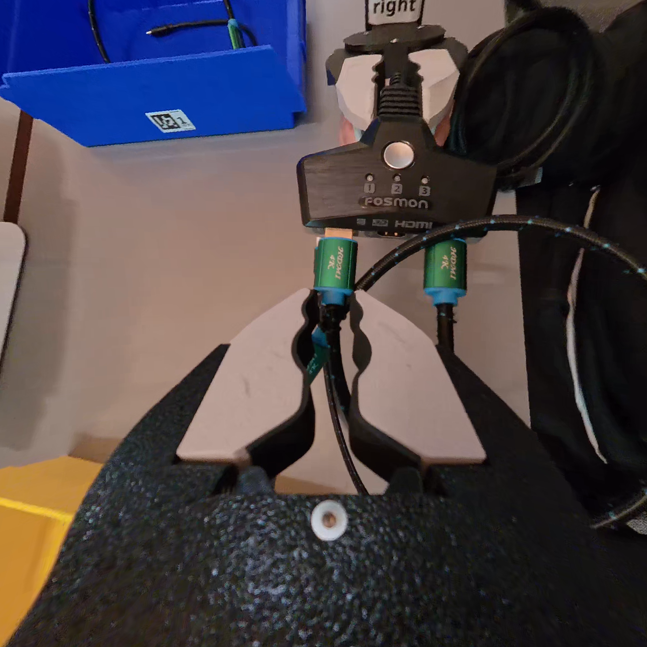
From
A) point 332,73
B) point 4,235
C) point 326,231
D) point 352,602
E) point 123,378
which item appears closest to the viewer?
point 352,602

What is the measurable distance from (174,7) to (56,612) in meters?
0.574

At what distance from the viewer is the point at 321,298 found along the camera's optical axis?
0.139 meters

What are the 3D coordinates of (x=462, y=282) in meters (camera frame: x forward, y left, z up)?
(0.131, -0.063, 0.019)

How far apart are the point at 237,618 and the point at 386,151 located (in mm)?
163

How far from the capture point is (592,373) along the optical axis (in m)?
0.307

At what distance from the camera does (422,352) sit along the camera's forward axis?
9.0 cm

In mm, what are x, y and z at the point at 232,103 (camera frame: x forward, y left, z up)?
(299, 92, 225)

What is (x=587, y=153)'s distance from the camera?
29.6 centimetres

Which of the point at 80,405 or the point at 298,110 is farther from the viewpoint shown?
the point at 80,405

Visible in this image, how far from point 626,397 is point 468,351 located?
0.159 metres

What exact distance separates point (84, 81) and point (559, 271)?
1.706 feet

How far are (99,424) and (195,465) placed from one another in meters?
0.351

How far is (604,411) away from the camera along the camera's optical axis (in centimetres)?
30.4

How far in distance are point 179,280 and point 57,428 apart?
0.207m

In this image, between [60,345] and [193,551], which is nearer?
[193,551]

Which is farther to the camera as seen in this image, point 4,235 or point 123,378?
point 4,235

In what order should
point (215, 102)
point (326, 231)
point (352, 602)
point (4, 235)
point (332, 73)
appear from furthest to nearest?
point (4, 235) > point (215, 102) > point (332, 73) > point (326, 231) > point (352, 602)

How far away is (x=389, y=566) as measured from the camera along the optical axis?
0.044 meters

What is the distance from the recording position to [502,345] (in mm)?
291

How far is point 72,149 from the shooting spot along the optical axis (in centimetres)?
37.1

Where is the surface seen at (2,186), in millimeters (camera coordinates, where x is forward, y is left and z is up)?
(376, 399, 171)

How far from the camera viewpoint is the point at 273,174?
1.113 ft
